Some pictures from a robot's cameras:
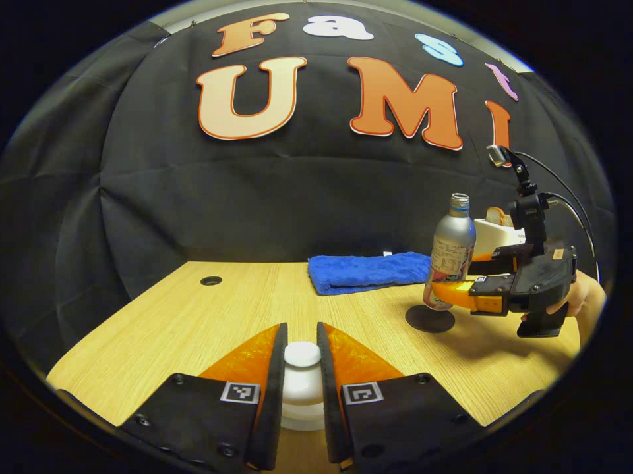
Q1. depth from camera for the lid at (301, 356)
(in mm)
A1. 103 mm

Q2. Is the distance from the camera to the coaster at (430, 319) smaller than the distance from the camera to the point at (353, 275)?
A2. yes

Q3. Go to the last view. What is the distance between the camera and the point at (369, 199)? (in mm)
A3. 566 mm

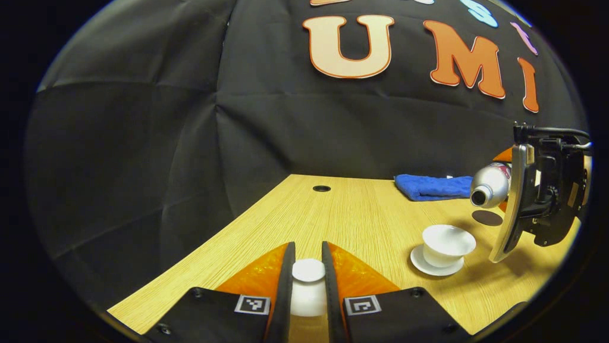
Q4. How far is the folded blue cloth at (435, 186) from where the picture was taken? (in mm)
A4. 487 mm

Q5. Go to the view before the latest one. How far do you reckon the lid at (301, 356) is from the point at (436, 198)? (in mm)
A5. 615 mm

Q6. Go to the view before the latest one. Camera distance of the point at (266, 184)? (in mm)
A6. 531 mm

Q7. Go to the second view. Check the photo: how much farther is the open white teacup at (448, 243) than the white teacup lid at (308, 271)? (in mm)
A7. 79 mm

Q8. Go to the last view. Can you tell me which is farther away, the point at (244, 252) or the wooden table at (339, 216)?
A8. the wooden table at (339, 216)

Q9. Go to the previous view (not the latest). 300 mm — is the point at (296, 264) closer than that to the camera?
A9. no

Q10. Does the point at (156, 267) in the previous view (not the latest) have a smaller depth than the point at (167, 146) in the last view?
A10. no

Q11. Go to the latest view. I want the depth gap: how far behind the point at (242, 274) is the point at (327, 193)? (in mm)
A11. 488 mm

